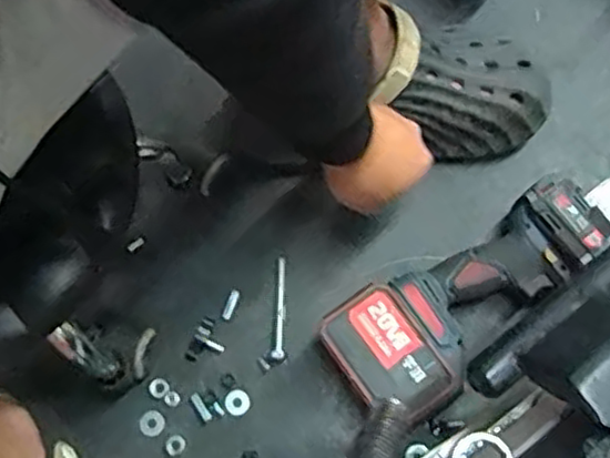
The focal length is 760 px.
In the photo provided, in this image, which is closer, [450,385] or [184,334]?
[450,385]

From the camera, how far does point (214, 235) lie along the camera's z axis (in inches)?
28.44

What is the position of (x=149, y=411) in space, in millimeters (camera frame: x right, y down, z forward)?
(-138, 163, 673)

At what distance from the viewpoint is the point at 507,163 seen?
73.4 centimetres

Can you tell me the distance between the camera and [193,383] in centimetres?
68.1

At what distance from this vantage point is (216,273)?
707mm

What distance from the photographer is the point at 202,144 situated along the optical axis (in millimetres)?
713

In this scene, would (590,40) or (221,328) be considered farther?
(590,40)

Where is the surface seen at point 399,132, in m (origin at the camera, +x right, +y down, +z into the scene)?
(0.074, -0.074, 0.588)

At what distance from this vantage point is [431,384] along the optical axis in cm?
60.0

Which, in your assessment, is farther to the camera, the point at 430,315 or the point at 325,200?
the point at 325,200

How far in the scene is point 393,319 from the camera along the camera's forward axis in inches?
24.15

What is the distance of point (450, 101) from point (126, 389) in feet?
1.25

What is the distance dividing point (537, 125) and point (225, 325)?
34.4 cm

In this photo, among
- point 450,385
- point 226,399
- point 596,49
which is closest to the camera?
point 450,385

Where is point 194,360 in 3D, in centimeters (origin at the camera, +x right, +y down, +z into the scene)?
(-10.0, 12.0, 68.6)

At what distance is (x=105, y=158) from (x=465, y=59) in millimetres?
326

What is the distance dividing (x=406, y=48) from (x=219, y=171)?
20.8cm

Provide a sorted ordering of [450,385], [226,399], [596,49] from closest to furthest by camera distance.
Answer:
[450,385] < [226,399] < [596,49]

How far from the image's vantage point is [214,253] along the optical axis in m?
0.71

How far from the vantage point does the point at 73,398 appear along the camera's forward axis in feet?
2.18

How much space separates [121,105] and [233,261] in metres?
0.20

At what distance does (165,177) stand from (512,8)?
397 millimetres
